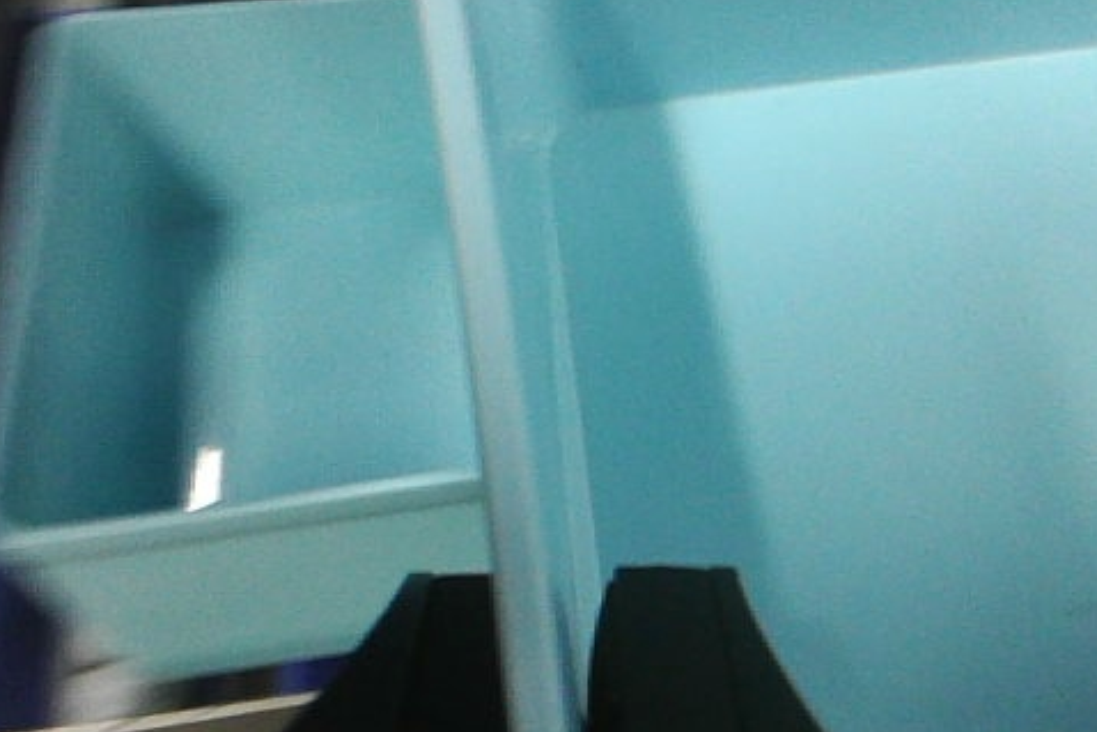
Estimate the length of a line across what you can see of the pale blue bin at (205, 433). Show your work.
Real size ~ 23.7 cm
Opposite edges: (157, 10), (232, 666)
Apparent size = sqrt((232 - 157)**2 + (666 - 10)**2) = 660 px
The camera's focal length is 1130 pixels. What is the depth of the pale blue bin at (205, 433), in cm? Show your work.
Distance from the camera = focal length * real size / apparent size = 1130 * 23.7 / 660 = 40.6 cm
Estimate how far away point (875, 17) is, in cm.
22.0
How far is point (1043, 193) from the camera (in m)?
0.216
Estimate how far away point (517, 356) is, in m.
0.116
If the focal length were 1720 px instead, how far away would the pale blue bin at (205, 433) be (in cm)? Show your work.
Distance from the camera = focal length * real size / apparent size = 1720 * 23.7 / 660 = 61.8 cm
